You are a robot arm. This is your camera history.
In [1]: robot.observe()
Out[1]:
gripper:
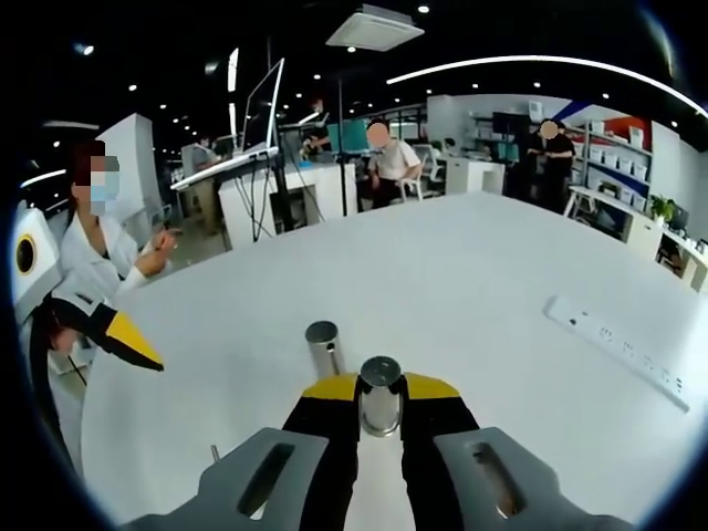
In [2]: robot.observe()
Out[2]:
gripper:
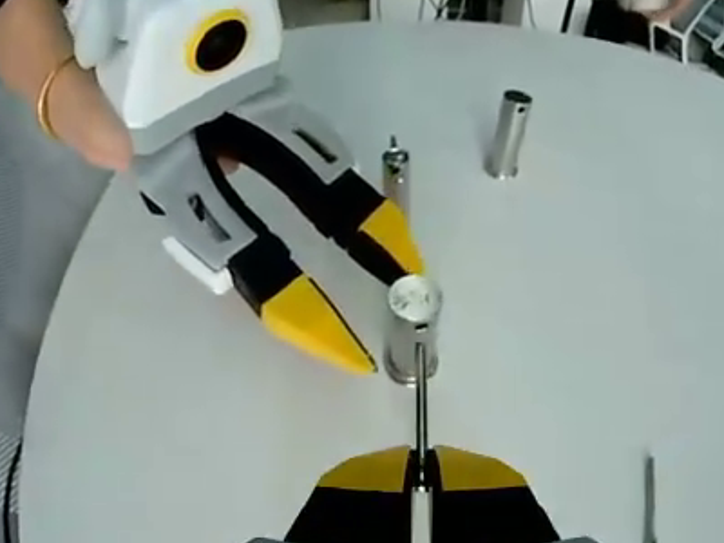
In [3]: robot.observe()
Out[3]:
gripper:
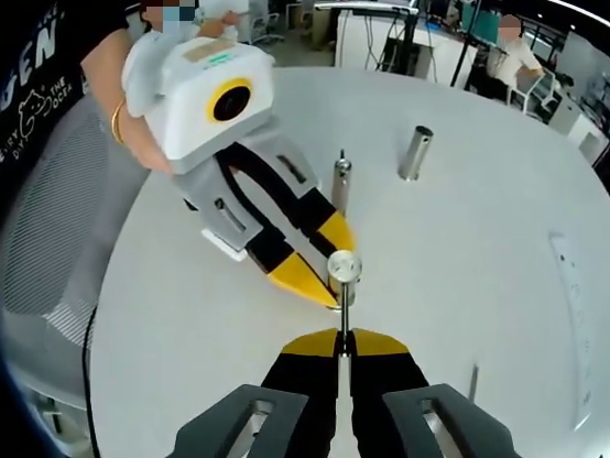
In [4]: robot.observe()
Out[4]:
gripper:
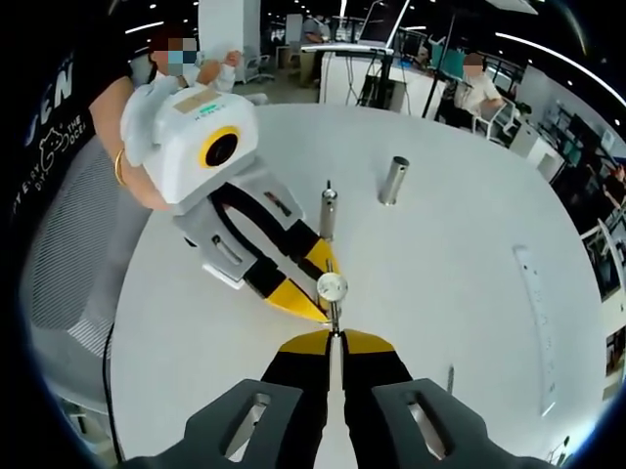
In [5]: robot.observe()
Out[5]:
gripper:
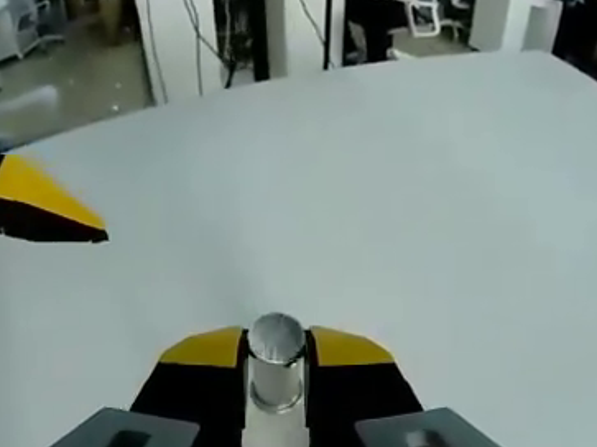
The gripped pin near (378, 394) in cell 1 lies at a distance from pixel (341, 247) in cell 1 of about 29.7 centimetres.
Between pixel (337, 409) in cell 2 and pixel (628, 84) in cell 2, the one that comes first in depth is pixel (337, 409) in cell 2.
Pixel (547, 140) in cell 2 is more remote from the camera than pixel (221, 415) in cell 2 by 11.0 centimetres.
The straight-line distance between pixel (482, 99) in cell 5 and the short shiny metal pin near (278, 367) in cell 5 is 46.2 centimetres.
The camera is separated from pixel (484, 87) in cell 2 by 34.2 centimetres.
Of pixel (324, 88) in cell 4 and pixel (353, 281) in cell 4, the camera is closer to pixel (353, 281) in cell 4.
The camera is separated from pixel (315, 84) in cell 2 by 36.1 centimetres.
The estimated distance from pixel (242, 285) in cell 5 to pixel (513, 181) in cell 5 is 27.6 centimetres.
